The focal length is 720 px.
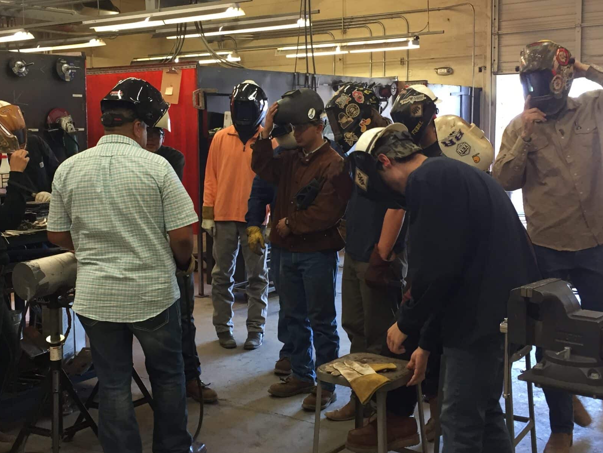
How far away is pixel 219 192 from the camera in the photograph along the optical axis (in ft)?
17.8

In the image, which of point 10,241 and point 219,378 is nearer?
point 10,241

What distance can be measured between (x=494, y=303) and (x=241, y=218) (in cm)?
319

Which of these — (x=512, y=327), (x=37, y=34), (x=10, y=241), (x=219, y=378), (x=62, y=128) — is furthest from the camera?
(x=37, y=34)

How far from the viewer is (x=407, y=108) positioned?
3384 millimetres

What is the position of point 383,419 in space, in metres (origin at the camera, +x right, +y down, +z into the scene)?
(0.31, 0.73, 2.78)

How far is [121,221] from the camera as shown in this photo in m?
2.90

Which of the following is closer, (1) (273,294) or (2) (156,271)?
(2) (156,271)

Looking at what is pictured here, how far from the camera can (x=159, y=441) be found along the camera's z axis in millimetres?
3286

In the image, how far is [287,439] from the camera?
370cm

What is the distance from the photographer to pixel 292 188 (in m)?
4.00

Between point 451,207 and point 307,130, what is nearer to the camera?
point 451,207

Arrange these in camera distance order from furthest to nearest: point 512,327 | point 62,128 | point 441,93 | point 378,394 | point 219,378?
point 441,93, point 62,128, point 219,378, point 378,394, point 512,327

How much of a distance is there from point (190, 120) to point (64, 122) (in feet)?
4.11

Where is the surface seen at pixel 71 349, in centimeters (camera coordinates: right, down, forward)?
(-157, 84, 491)

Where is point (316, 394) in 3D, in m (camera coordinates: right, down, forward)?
(0.07, 0.78, 3.39)

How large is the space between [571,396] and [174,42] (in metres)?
11.7

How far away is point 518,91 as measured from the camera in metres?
10.9

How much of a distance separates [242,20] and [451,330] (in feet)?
24.9

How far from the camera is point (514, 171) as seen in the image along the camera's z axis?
3.60 meters

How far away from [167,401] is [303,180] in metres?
1.40

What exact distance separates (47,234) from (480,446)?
86.8 inches

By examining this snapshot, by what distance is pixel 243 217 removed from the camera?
5.35 metres
